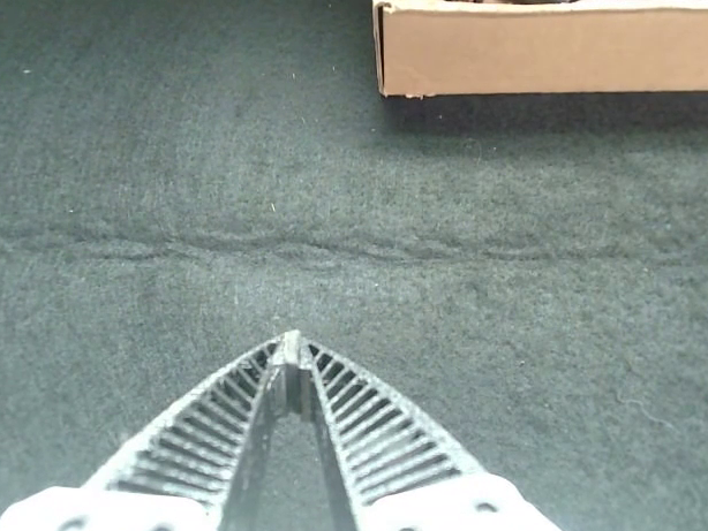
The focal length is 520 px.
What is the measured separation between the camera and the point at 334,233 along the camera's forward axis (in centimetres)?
17.1

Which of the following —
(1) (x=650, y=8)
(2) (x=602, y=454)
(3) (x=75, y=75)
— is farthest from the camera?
(3) (x=75, y=75)

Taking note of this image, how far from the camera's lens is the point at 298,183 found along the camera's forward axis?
18.0 centimetres

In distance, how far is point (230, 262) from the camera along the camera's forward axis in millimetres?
167

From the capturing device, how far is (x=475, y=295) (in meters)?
0.159

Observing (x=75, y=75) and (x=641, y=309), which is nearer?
(x=641, y=309)

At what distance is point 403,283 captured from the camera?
0.162m

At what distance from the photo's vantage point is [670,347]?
0.150m

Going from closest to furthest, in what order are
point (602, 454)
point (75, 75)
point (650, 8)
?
point (602, 454) → point (650, 8) → point (75, 75)

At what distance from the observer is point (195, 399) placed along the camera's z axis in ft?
0.321

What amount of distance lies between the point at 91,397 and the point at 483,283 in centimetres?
12.0

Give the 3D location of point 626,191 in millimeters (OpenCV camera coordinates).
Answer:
(90, -24, 174)

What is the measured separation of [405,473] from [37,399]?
0.120m

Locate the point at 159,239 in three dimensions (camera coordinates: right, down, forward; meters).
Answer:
(-0.064, -0.009, 0.172)

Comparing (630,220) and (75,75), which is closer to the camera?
(630,220)

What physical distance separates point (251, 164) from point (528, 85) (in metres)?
0.105

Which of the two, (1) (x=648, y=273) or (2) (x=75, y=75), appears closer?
(1) (x=648, y=273)

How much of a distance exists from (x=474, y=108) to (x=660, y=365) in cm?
10.6

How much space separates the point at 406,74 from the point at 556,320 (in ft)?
0.328

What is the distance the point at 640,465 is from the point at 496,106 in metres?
0.126

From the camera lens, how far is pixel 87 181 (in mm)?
185

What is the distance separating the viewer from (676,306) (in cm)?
15.5

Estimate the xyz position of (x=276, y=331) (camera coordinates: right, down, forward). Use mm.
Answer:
(-23, 20, 156)
